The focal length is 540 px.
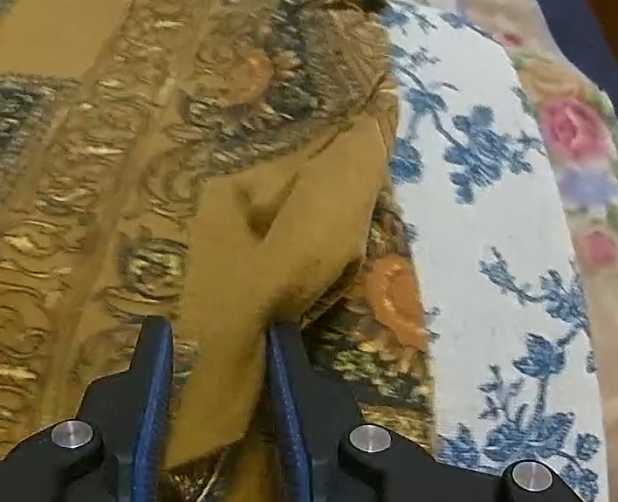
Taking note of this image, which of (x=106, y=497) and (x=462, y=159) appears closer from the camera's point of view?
(x=106, y=497)

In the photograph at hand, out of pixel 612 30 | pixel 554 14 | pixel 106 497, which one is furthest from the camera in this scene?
pixel 612 30

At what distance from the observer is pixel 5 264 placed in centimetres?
14.8

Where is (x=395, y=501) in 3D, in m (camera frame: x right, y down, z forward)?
(0.013, 0.035, 0.070)

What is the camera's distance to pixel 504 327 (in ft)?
0.524

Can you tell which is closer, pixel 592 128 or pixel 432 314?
pixel 432 314

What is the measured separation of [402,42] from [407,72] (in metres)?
0.023

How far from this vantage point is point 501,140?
8.09 inches

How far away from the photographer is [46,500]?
6.2cm

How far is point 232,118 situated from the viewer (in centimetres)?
18.3

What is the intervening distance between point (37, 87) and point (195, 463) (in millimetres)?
165

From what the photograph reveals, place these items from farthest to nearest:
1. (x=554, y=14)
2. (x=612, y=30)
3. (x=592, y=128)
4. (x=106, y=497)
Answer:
1. (x=612, y=30)
2. (x=554, y=14)
3. (x=592, y=128)
4. (x=106, y=497)

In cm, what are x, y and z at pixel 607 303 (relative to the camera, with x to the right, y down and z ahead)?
(30.2, 5.9, 47.8)

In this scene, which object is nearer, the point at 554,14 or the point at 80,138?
the point at 80,138

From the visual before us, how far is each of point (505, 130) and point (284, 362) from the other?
153 mm

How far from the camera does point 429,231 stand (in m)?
0.178

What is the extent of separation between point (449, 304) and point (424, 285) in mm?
10

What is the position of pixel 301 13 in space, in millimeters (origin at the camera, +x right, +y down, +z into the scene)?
(-1, -96, 204)

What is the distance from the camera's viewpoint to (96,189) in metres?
0.166

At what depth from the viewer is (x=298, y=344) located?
111mm

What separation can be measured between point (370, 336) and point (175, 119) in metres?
0.103

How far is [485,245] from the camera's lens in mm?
177

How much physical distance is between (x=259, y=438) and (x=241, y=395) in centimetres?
1.9
